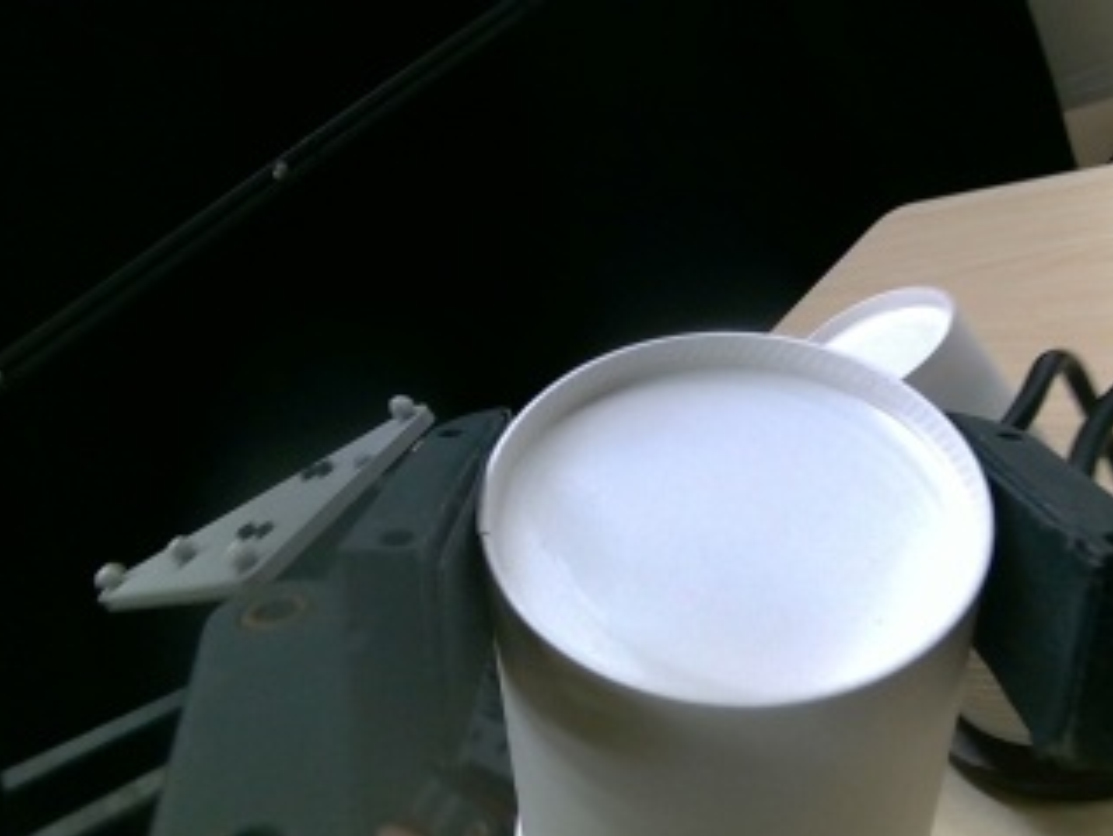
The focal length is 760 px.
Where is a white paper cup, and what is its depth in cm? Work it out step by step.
Pixel: (740, 526)
Edges: (495, 585), (978, 585)
Span in the image = 978 - 495 = 483 px
Real span ≈ 4.9 cm
Depth = focal length · real span / span in the image = 760 · 4.9 / 483 = 7.7 cm
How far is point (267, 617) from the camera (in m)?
0.065
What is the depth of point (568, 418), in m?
0.101
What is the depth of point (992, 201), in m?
0.594
